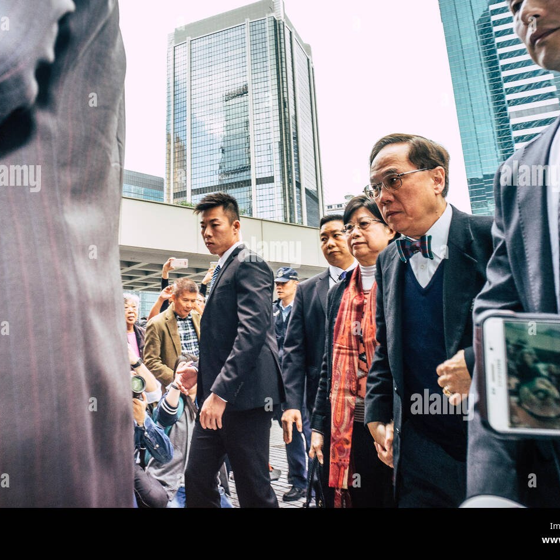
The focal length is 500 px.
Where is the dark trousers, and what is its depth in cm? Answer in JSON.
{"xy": [242, 460], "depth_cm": 156.6}
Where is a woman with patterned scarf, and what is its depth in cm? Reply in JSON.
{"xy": [350, 372], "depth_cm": 157.1}
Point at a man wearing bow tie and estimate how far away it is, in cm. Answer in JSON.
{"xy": [422, 323], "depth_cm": 117.9}
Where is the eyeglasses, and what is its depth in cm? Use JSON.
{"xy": [389, 183], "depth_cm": 125.8}
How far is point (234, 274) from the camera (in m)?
1.743
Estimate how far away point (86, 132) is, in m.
0.812
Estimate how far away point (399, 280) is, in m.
1.223
